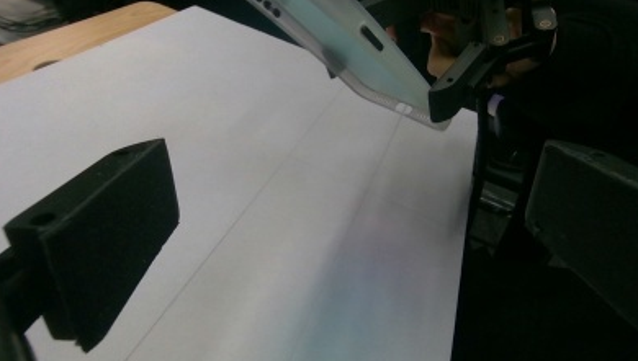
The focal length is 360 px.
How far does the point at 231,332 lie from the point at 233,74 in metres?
0.345

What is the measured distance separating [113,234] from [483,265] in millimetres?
342

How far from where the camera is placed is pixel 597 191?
68 millimetres

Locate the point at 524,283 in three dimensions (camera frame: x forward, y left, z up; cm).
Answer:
(32.4, -19.2, -9.6)

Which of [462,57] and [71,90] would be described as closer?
[462,57]

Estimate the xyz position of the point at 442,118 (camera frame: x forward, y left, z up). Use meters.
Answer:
(0.178, -0.063, 0.031)

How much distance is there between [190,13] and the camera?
58.3 centimetres

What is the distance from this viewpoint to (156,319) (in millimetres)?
244

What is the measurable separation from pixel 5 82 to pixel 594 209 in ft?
1.671

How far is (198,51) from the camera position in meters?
0.505

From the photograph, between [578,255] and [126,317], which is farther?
[126,317]

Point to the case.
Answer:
[350, 35]

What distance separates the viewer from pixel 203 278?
271mm

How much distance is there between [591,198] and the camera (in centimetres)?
6.9

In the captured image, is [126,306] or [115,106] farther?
[115,106]

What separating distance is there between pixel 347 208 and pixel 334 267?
0.227 ft

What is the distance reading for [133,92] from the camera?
0.412 metres

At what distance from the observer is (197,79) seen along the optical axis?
1.493 ft
